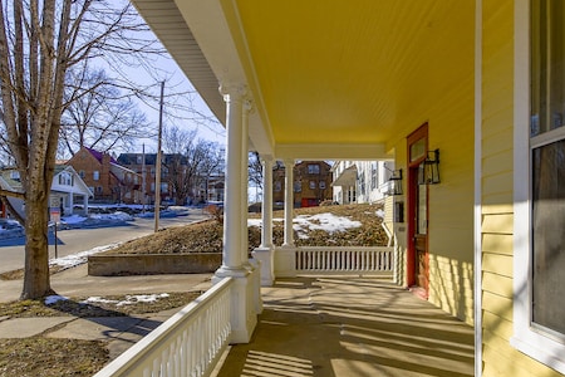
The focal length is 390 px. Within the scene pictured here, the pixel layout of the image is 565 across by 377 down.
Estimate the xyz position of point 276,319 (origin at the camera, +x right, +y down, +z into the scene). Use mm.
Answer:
(-65, 1560, 4487)

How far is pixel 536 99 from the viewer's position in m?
1.91

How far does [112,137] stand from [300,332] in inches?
235

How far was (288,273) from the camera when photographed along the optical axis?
7920 mm

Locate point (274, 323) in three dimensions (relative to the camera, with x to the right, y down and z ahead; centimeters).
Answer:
(-9, 154, 432)

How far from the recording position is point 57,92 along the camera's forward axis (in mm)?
6057

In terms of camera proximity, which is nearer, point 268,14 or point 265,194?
point 268,14

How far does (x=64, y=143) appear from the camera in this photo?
33.3ft

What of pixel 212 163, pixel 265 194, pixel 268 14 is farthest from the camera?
pixel 212 163

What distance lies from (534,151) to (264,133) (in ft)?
14.0

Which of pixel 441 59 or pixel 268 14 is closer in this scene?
pixel 268 14

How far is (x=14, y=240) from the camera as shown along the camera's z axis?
17810mm

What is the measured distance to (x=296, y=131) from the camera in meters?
6.99

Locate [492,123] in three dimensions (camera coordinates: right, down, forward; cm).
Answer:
(124, -38, 230)

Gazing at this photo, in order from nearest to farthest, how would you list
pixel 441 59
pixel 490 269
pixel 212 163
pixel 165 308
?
pixel 490 269
pixel 441 59
pixel 165 308
pixel 212 163

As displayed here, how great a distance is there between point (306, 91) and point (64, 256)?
10838mm

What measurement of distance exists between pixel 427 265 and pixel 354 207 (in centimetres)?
981

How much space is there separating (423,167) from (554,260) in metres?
3.96

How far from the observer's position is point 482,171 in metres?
2.37

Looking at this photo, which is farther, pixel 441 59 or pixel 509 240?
pixel 441 59

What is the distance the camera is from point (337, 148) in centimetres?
799

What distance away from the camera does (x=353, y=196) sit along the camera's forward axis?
76.1ft

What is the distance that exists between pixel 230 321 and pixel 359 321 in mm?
1601
